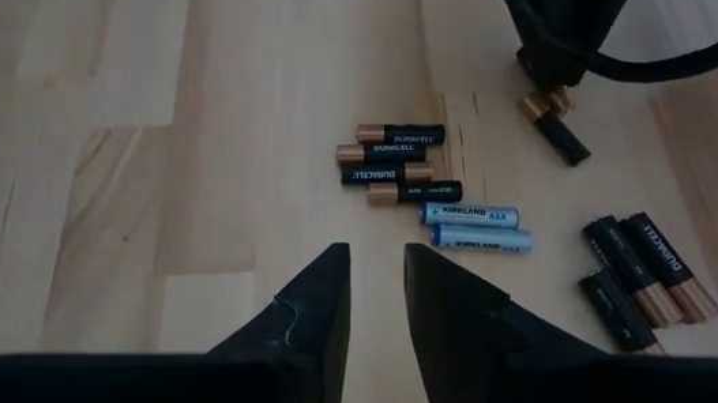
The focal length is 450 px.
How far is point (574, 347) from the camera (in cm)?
5.9
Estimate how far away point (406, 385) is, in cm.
18.0
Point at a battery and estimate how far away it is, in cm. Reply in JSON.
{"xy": [467, 215], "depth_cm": 19.9}
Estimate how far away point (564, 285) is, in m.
0.20
